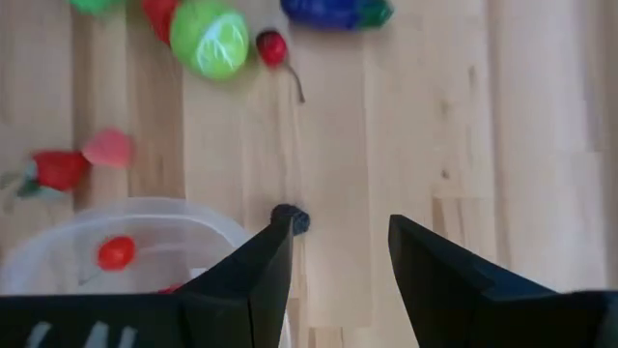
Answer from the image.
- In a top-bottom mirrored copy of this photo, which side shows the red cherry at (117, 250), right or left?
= left
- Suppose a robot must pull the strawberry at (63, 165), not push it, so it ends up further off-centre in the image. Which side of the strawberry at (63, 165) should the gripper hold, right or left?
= left
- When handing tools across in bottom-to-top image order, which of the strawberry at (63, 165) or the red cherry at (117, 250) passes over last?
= the strawberry
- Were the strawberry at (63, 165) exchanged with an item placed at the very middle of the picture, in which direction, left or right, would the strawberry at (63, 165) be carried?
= right
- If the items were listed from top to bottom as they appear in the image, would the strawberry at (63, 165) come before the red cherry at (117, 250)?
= yes
